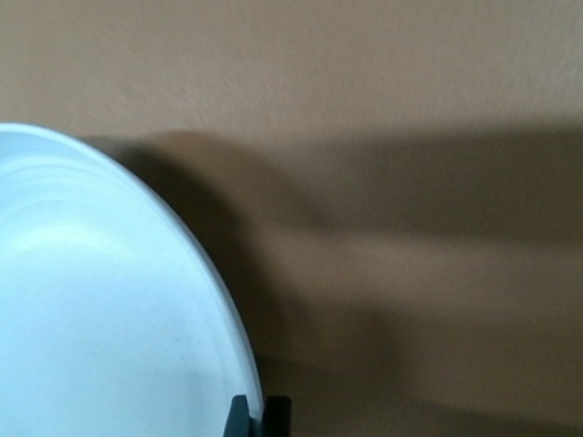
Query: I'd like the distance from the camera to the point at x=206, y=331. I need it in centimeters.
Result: 17.8cm
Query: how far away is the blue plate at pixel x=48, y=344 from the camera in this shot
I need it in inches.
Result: 8.6in
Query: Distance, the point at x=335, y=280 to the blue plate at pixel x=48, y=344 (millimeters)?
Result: 141mm
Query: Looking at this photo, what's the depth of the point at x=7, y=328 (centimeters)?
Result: 22.8cm
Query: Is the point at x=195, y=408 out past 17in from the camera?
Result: no
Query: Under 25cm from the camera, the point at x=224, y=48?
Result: yes
